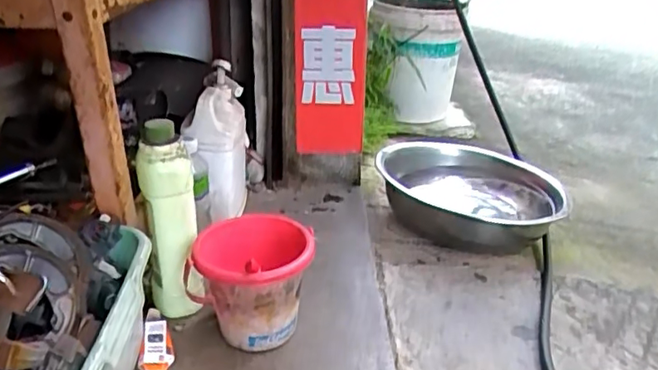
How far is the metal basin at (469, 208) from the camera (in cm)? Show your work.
Edge pixels: (374, 163), (569, 212)
Real span ≈ 37.7 cm
Span in the image = √((569 - 374)² + (212 - 163)²) = 201 px
Focal length ≈ 570 px
Distance from the camera = focal length · real span / span in the image = 570 · 37.7 / 201 = 106.9 cm
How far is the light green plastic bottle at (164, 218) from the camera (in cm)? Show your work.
Edge pixels: (158, 119), (182, 318)
Real span ≈ 25.8 cm
Span in the image = √((182 - 158)² + (318 - 119)²) = 200 px
Distance from the camera = focal length · real span / span in the image = 570 · 25.8 / 200 = 73.5 cm
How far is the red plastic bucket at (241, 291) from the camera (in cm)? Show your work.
Edge pixels: (249, 213), (249, 352)
Real span ≈ 17.7 cm
Span in the image = 352 - 213 = 139 px
Distance from the camera = focal length · real span / span in the image = 570 · 17.7 / 139 = 72.6 cm
